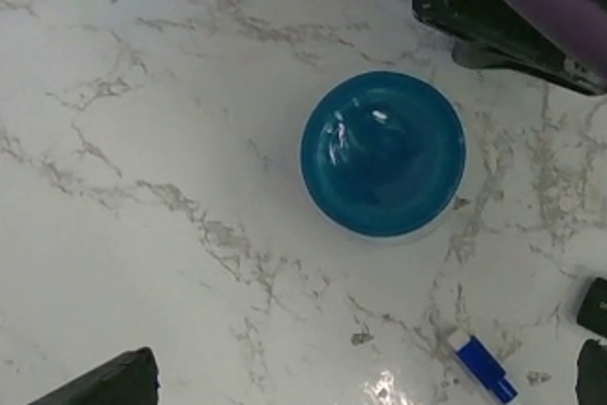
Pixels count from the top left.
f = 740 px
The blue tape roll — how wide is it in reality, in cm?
6.4
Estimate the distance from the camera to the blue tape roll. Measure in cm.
28.3
